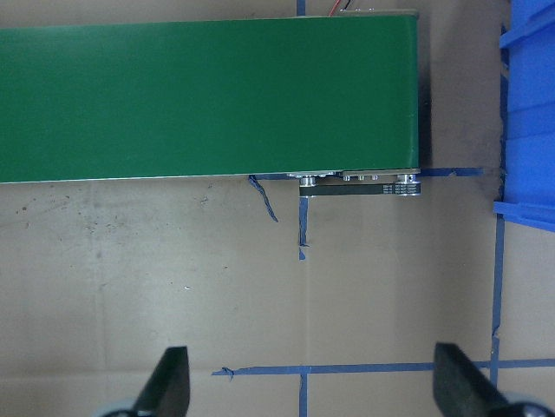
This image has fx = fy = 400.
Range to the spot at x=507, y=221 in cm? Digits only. 48.5
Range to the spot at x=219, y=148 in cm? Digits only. 40.4
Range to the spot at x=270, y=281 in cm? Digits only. 48.9
